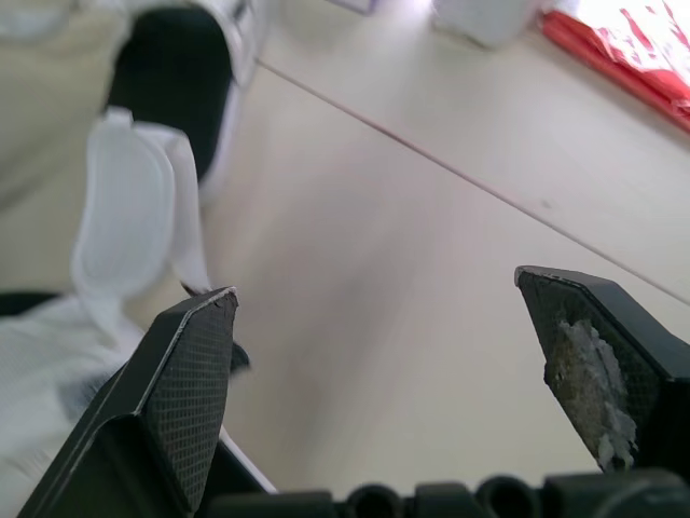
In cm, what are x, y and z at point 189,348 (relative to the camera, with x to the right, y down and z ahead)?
(-2.8, 1.5, 7.6)

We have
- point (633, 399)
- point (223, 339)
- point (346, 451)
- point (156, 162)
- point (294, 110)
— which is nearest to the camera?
point (633, 399)

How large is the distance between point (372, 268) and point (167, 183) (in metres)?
0.127

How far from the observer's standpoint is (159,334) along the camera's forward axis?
74mm

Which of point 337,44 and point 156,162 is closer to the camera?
point 156,162

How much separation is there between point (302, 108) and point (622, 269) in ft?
0.773

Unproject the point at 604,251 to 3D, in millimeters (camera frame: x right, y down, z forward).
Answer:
(169, -9, 275)

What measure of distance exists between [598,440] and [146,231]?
14.1 centimetres

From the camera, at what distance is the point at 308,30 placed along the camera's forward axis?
1.024 ft

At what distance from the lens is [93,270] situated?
145mm

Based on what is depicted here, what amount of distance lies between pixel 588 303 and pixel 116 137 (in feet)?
0.480

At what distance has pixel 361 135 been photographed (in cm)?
28.0

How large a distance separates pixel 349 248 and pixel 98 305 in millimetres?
134

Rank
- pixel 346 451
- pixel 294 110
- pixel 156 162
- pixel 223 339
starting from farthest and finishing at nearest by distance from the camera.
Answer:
pixel 294 110, pixel 346 451, pixel 156 162, pixel 223 339

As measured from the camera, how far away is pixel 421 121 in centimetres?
29.6

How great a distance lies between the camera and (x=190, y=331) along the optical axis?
77mm

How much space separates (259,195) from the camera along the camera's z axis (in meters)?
0.246

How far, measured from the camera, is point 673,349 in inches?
2.46

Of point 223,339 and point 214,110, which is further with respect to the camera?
point 214,110

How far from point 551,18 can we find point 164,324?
38.5 cm

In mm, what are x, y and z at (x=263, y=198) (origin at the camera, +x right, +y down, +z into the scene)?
(-49, -39, 246)

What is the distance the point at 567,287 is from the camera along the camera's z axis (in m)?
0.081
